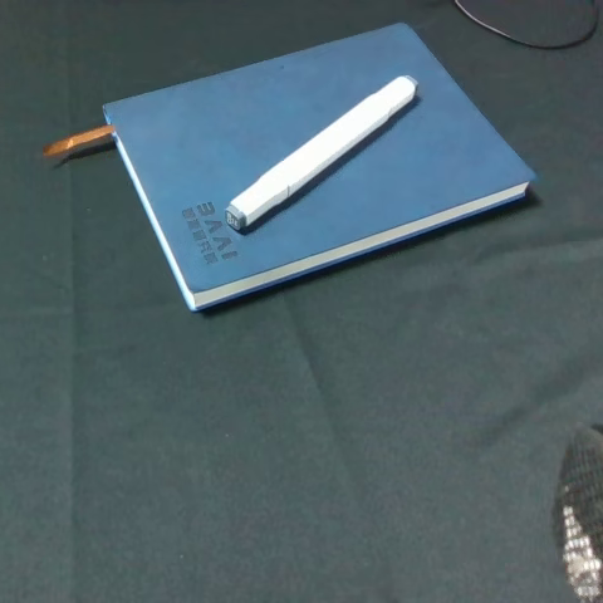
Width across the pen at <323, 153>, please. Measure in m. 0.018m
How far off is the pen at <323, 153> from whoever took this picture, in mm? 423mm
